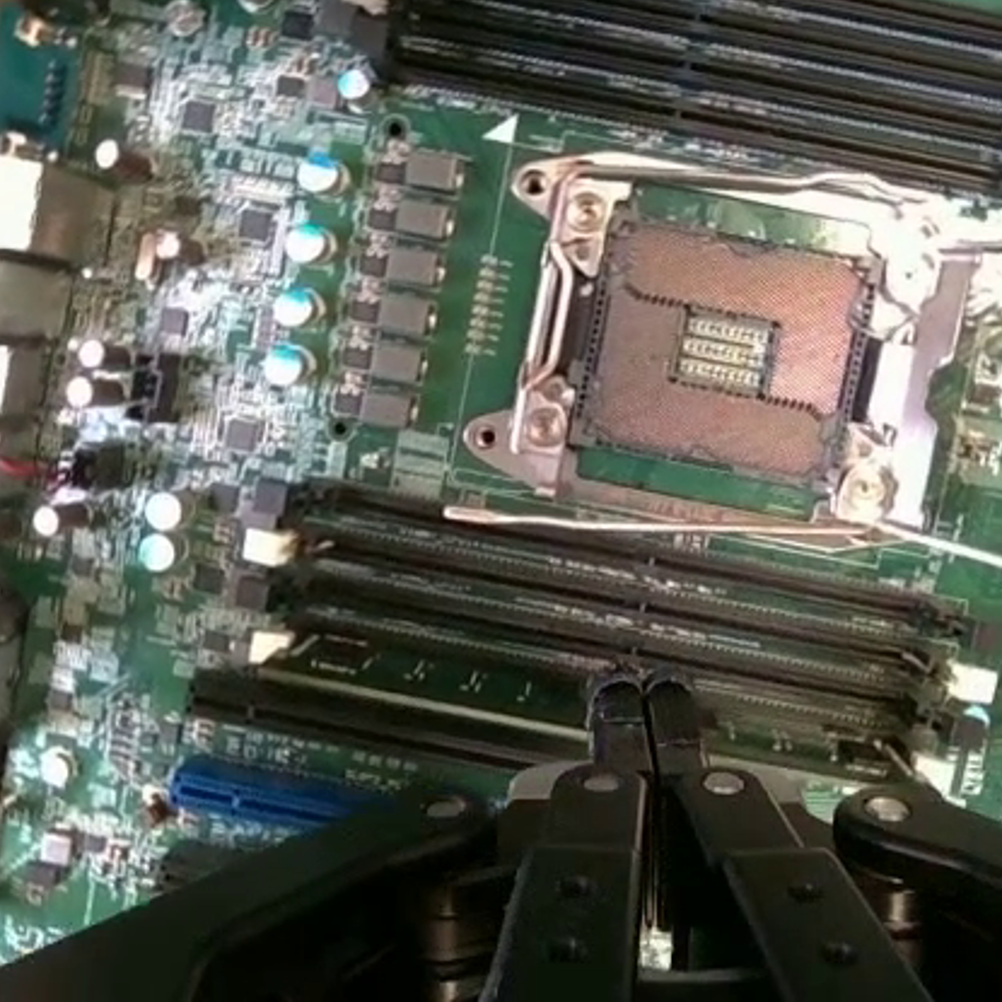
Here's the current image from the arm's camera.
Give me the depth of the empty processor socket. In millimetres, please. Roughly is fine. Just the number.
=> 206
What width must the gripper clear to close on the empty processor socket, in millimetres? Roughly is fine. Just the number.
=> 57
